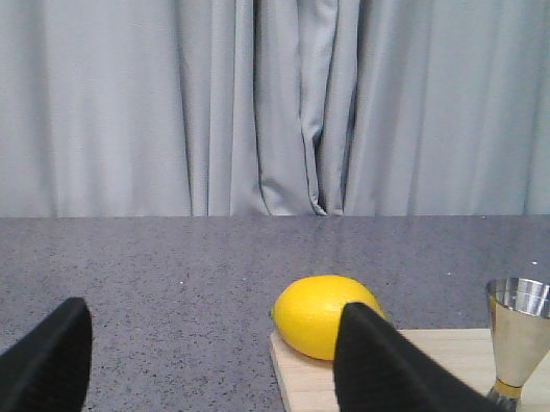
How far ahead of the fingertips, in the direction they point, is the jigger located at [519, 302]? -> ~173 mm.
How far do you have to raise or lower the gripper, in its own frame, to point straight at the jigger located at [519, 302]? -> 104 mm down.
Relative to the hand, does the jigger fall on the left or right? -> Right.
